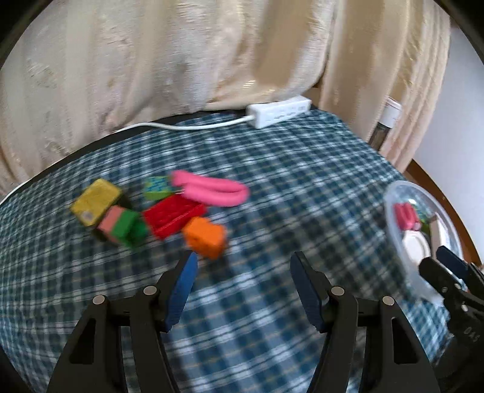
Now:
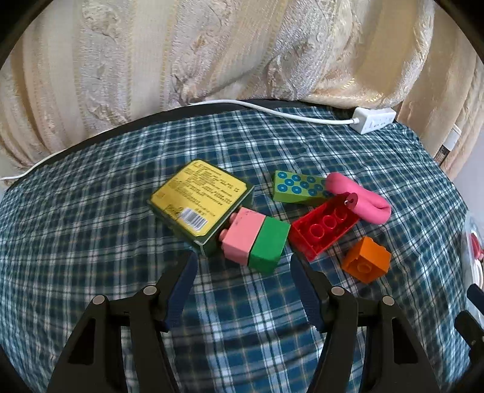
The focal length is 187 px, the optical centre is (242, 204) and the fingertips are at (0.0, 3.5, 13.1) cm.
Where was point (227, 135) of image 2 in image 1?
[133, 154]
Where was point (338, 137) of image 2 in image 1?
[227, 137]
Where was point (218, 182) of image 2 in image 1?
[105, 191]
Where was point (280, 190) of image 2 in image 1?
[148, 191]
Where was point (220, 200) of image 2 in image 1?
[103, 203]
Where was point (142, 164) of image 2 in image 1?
[76, 186]
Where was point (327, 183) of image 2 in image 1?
[171, 179]
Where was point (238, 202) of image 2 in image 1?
[112, 203]
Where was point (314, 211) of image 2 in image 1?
[163, 202]
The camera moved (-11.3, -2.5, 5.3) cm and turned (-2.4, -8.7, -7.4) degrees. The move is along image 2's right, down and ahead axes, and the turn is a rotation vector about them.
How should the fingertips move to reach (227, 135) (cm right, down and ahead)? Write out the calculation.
Match in image 1: (133, 154)
Lens distortion: too large to triangulate
Depth ≈ 24.1 cm
Right of the camera ≈ -2.0 cm
Down from the camera ≈ -9.4 cm
Offset = (right, down, depth) - fingertips = (-2.0, -9.4, 24.1) - (0.0, 3.5, 13.1) = (-2.0, -12.9, 11.0) cm
Between the fingers? no
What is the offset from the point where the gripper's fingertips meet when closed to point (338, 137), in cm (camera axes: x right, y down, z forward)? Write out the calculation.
Match in image 1: (227, 137)
Lens distortion: too large to triangulate
Depth ≈ 25.4 cm
Right of the camera ≈ 15.2 cm
Down from the camera ≈ -10.7 cm
Offset = (right, down, depth) - fingertips = (15.2, -10.7, 25.4) - (0.0, 3.5, 13.1) = (15.2, -14.2, 12.3) cm
Between the fingers? no
